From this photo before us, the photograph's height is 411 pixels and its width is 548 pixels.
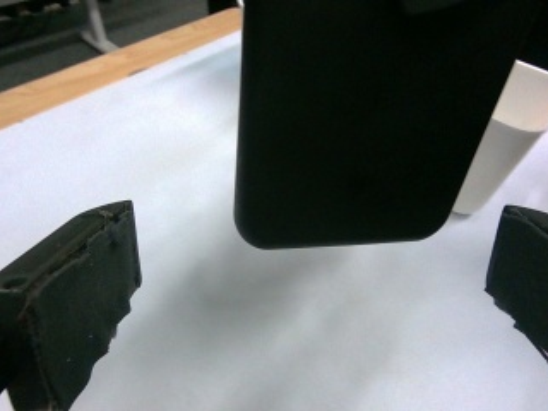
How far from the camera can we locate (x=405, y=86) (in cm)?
10.0

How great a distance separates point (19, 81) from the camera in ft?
4.94

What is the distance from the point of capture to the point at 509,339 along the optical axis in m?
0.24

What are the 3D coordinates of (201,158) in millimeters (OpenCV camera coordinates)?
(-65, -42, 335)

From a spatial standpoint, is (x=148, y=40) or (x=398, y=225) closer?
(x=398, y=225)

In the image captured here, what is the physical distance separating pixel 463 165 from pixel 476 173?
0.582ft

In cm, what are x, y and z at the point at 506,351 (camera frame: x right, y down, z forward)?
(14.9, 9.4, 23.5)

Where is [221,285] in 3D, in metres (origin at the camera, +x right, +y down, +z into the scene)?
(-0.035, 0.054, 0.252)

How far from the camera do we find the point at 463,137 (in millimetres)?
114

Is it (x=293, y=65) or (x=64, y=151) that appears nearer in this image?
(x=293, y=65)

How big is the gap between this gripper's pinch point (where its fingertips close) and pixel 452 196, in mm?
53

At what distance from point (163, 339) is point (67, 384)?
0.17 meters

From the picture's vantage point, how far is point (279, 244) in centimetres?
12.6

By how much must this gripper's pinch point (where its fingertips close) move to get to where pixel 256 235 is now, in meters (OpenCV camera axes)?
(-0.017, 0.002, 0.009)

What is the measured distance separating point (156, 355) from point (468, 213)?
0.26 m

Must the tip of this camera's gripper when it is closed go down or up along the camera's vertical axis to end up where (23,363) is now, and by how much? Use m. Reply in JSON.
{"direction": "down", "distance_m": 0.018}

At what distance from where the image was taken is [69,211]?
0.936 ft

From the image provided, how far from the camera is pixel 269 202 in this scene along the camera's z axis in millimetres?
116

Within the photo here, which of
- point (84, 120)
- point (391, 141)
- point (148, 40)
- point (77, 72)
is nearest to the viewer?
point (391, 141)

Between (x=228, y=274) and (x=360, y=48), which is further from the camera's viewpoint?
(x=228, y=274)

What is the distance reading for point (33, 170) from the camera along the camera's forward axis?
0.31 m

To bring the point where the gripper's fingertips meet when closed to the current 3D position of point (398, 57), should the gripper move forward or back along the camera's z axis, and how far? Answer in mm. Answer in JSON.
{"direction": "back", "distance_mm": 18}

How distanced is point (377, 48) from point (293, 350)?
0.18 m

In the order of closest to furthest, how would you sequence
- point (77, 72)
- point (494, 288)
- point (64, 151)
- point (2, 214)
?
1. point (494, 288)
2. point (2, 214)
3. point (64, 151)
4. point (77, 72)

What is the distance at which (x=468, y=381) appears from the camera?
0.726 feet

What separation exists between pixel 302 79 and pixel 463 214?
0.884ft

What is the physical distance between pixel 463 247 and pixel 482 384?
105 millimetres
